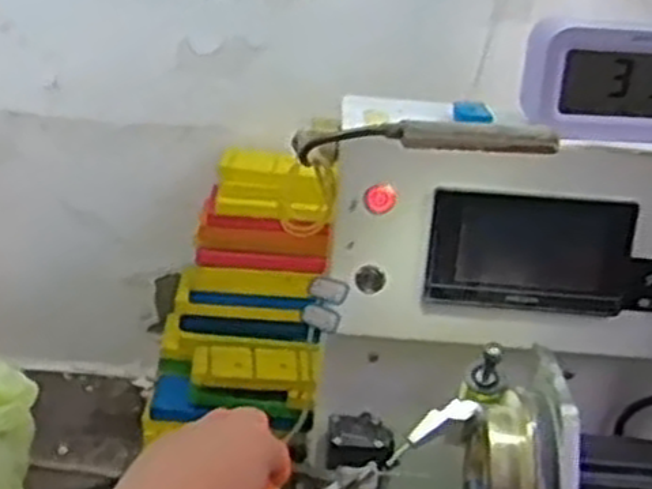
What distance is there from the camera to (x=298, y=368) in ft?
2.858

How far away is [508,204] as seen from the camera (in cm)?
67.4

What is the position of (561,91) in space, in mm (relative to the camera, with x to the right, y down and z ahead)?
(150, -98, 657)

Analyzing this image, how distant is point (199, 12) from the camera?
89.0 centimetres

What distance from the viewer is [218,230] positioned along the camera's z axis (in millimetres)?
893

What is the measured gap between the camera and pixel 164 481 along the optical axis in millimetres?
537

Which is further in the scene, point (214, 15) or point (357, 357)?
point (214, 15)

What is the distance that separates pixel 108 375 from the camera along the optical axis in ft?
3.290

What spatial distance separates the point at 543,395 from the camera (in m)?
0.641

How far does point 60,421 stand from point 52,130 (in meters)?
0.268

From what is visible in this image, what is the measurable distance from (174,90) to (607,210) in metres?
0.419

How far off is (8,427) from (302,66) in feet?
1.348

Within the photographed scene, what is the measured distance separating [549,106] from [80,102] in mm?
451

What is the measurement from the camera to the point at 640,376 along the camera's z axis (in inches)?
29.01

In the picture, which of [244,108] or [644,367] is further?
[244,108]

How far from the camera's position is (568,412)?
61.5 centimetres

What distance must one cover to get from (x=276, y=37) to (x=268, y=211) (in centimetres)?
16.5

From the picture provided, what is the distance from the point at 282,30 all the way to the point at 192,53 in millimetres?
84

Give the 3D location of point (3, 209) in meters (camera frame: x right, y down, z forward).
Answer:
(-0.310, -0.034, 0.958)

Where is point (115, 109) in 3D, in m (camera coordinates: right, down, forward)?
(-0.195, -0.125, 0.924)
